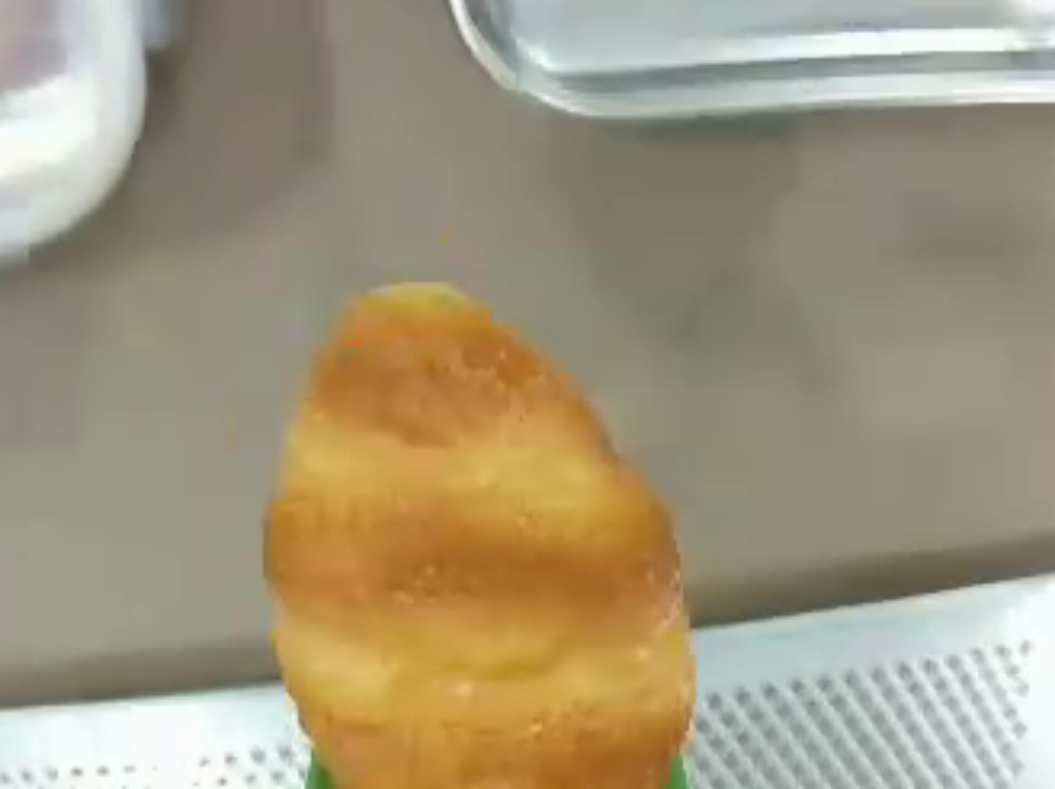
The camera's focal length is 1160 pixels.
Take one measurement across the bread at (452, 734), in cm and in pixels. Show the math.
Physical size: about 4.1 cm
Opposite edges: (317, 753), (691, 702)
Size in pixels = sqrt((691 - 317)^2 + (753 - 702)^2) = 377 px
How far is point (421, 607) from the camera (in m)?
0.113
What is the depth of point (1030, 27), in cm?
26.1
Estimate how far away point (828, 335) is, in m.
0.291
